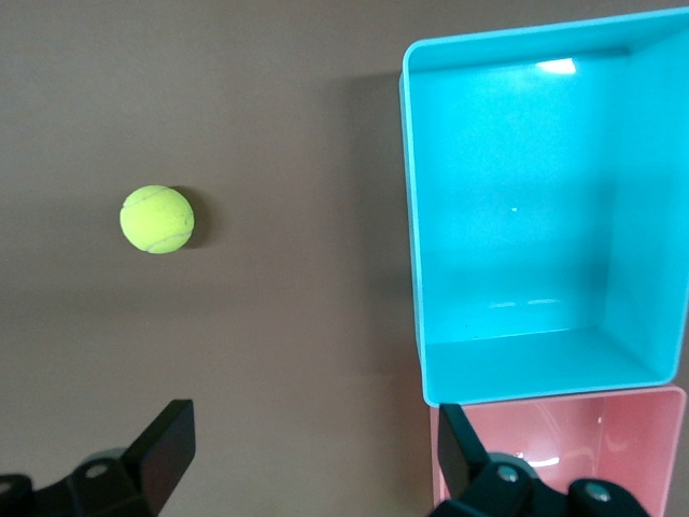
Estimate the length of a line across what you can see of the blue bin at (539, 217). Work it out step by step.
Actual size ≈ 32.2 cm
Opposite edges: (542, 26), (566, 393)
Apparent size = √((566 - 542)² + (393 - 26)²) = 368 px
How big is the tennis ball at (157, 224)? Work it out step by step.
Actual size ≈ 6.7 cm
Opposite edges: (157, 185), (157, 253)
Apparent size = 253 - 185 = 68 px
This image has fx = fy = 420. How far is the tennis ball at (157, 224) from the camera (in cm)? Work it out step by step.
Depth = focal length · actual size / apparent size = 420 · 6.7 / 68 = 41.4 cm
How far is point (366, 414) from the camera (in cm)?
52.3
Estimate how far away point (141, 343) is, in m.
0.49
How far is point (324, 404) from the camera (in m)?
0.52
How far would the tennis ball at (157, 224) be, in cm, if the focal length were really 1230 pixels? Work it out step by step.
Depth = focal length · actual size / apparent size = 1230 · 6.7 / 68 = 121.2 cm
